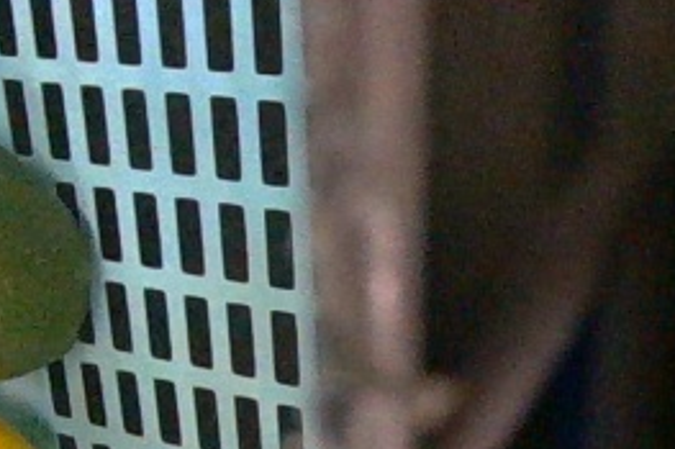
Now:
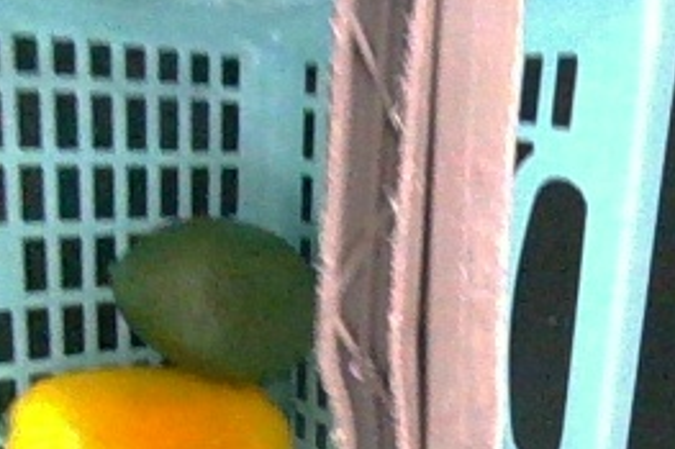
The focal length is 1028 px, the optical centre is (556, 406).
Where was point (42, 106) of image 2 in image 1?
out of view
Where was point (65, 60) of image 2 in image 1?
out of view
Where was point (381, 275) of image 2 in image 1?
moved
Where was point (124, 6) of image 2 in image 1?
out of view
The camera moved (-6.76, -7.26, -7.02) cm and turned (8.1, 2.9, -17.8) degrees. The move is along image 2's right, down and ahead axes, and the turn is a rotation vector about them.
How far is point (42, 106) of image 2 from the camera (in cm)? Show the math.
In image 1: out of view, so can't triangulate
Depth by eye ≈ 38.7 cm
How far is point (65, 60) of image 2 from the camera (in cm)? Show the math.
In image 1: out of view, so can't triangulate
Depth by eye ≈ 38.8 cm
